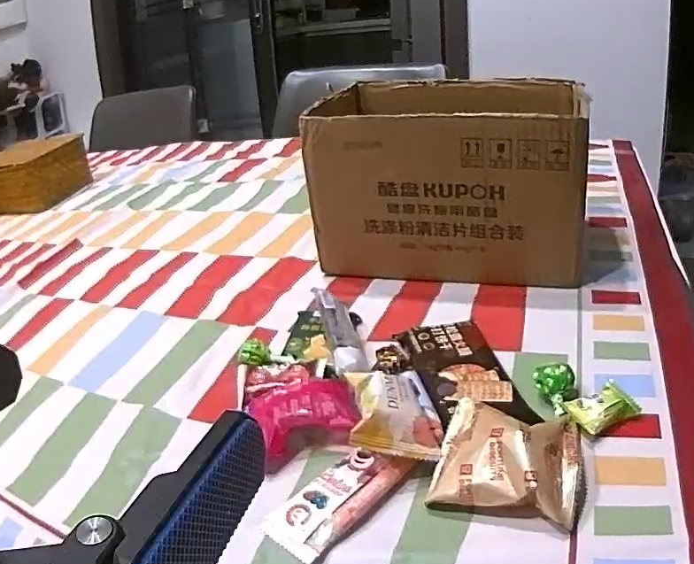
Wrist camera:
camera range to the surface at (556, 375): 31.1cm
camera range to the surface at (137, 267): 59.0cm
camera range to the surface at (57, 0): 197.1cm
camera range to the surface at (607, 405): 28.9cm
